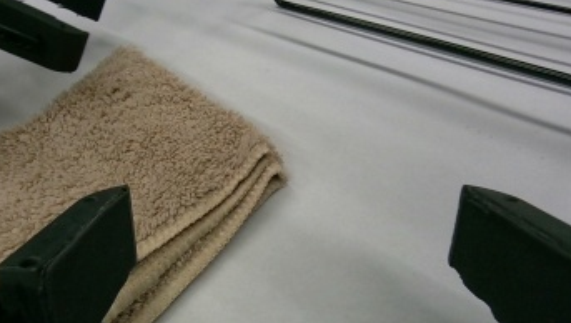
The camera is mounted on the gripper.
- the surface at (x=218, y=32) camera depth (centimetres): 23.0
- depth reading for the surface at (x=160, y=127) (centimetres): 17.5
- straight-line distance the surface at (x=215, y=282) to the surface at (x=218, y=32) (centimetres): 16.0
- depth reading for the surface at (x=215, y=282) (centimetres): 13.5
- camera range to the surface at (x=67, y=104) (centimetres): 19.5
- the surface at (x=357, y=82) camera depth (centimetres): 18.8
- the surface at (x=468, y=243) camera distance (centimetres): 8.8
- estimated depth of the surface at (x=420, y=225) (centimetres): 13.9
